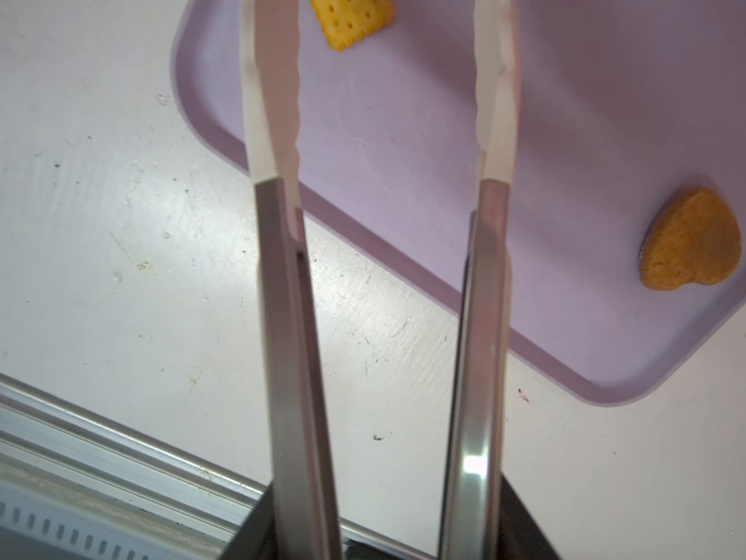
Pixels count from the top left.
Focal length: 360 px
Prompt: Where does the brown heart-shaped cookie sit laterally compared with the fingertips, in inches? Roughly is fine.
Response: Looks like 6 inches to the right.

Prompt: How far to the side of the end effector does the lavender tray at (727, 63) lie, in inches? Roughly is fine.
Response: For the lavender tray: 6 inches to the right.

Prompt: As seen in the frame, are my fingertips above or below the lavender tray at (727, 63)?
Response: The fingertips appear below the lavender tray at (727, 63) in the frame.

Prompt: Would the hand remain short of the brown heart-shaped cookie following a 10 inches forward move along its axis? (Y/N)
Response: N

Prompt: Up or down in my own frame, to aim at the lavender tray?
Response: Nudge it up.

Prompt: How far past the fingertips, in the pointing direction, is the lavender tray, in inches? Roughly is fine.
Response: Something like 5 inches.

